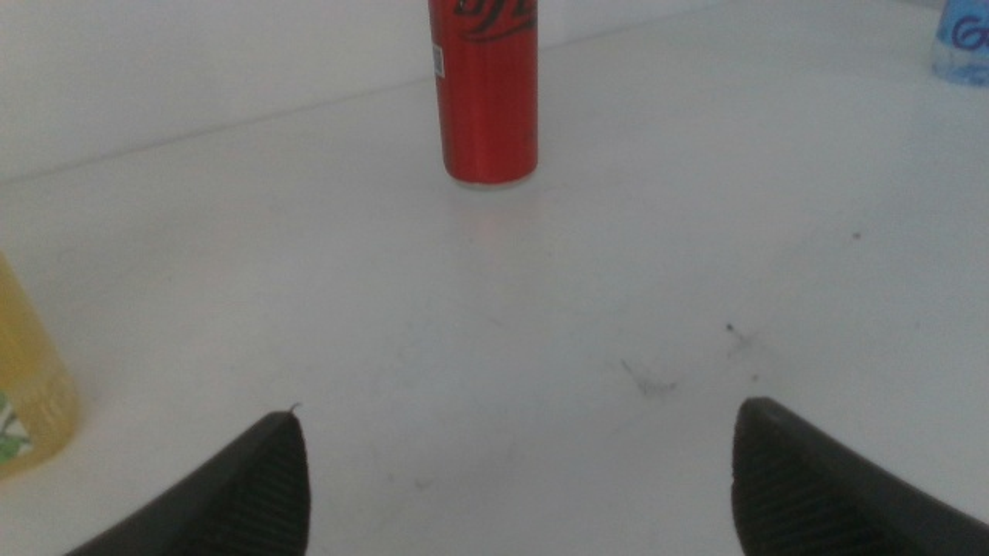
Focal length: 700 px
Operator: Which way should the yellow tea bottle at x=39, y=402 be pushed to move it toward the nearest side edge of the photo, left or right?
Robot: left
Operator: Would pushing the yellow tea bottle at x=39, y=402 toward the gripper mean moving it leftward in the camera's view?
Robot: no
